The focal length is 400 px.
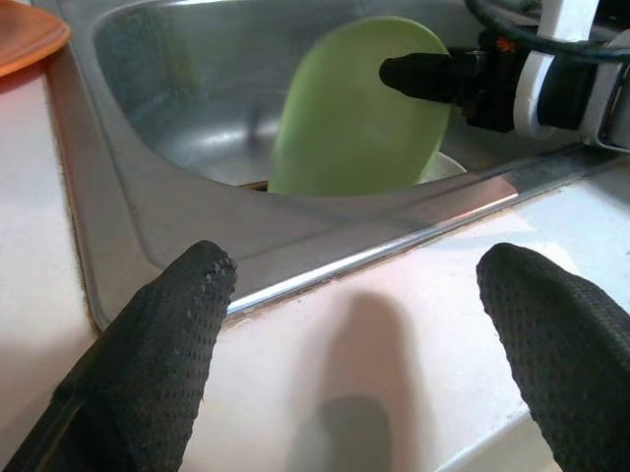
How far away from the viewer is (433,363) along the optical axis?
0.415ft

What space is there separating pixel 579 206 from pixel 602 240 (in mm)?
23

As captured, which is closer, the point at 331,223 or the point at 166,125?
the point at 331,223

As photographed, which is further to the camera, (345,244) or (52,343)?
(345,244)

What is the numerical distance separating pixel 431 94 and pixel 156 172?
186 mm

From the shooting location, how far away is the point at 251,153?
502mm

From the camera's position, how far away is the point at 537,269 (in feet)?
0.265

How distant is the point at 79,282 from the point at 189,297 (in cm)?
7.7

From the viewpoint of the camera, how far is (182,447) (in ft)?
0.233

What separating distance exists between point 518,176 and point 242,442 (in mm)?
182

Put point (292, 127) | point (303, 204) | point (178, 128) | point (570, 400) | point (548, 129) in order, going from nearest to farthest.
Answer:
point (570, 400) < point (303, 204) < point (548, 129) < point (292, 127) < point (178, 128)

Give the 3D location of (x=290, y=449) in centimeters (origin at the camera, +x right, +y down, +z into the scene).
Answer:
(-0.8, 5.6, 10.4)

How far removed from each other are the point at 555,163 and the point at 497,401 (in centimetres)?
15.3

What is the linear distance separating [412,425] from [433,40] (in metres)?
0.253

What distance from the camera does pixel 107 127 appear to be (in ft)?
0.680

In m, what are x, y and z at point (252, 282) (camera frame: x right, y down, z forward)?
(-0.023, 0.016, 0.134)

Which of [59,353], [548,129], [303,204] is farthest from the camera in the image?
[548,129]

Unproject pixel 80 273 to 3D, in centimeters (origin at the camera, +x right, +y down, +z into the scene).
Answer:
(-8.1, 1.2, 13.3)

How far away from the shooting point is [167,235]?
15.0 centimetres

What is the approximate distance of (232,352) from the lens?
0.392ft

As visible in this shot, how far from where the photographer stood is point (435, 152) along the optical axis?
0.276 metres

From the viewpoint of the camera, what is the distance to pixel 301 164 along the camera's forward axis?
36.3 cm

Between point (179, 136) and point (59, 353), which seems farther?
point (179, 136)
